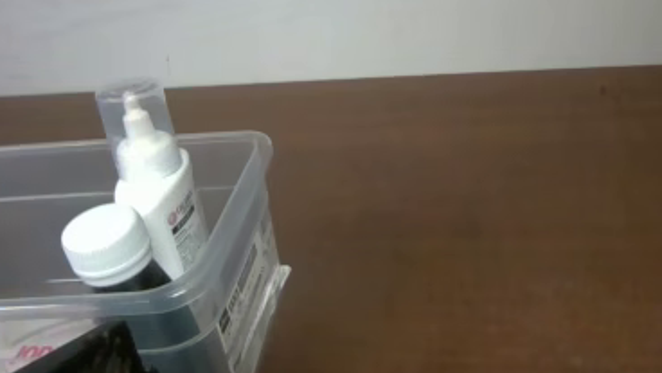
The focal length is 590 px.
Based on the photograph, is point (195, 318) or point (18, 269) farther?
point (18, 269)

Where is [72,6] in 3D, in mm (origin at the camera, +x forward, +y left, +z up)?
(667, 278, 198)

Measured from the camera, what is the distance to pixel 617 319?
0.993 ft

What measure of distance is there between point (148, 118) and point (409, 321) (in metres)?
0.175

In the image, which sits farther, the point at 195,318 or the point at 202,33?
the point at 202,33

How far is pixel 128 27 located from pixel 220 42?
103 millimetres

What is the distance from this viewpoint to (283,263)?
395 millimetres

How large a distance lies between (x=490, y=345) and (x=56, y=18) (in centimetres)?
60.0

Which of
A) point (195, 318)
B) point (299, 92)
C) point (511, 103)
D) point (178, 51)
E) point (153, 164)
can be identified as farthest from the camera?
point (178, 51)

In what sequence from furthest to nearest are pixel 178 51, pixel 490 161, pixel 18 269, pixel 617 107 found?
pixel 178 51
pixel 617 107
pixel 490 161
pixel 18 269

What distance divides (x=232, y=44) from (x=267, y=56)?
0.128 ft

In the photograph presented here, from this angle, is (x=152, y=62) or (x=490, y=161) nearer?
(x=490, y=161)

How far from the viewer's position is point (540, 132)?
477 mm

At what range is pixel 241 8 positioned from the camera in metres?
0.622

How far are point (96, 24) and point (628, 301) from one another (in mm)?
607

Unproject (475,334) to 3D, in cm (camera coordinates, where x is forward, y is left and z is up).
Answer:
(31.6, -7.9, -8.0)

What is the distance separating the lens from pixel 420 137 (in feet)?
1.656

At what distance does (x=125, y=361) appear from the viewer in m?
0.092

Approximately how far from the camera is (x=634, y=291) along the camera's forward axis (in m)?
0.316

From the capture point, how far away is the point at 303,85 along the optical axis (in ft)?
2.106

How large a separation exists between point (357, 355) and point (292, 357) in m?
0.035

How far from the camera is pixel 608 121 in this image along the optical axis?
0.472m

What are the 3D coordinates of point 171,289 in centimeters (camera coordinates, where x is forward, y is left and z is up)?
(24.0, 6.0, -3.9)
